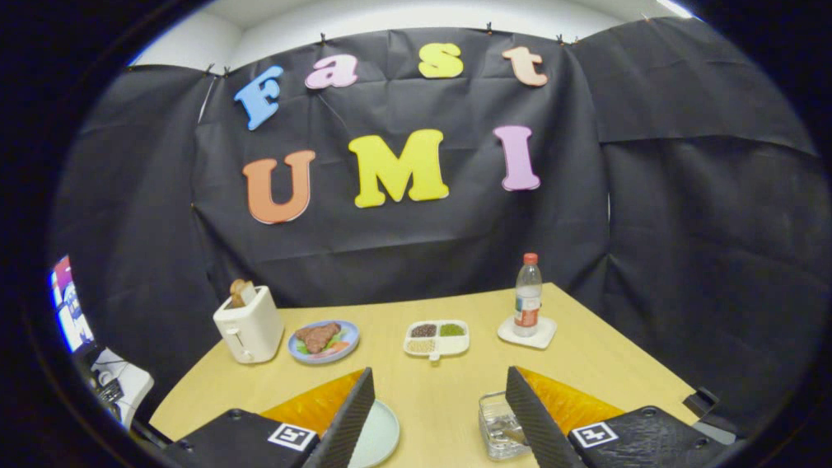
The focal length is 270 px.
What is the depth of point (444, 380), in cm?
49.2
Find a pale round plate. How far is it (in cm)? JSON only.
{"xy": [378, 438], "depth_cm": 32.0}
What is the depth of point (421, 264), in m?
1.031
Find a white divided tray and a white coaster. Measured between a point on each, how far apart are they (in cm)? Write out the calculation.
White divided tray: pixel (437, 345), depth ≈ 60.2 cm
White coaster: pixel (539, 339), depth ≈ 58.0 cm
Difference across the image ≈ 24.6 cm
Depth difference = 60.2 - 58.0 = 2.2 cm
Straight-line distance = √(difference across the image² + depth difference²) = √(24.6² + 2.2²) = 24.7 cm
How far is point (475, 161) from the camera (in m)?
0.957
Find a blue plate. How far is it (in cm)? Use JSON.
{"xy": [349, 331], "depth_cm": 67.3}
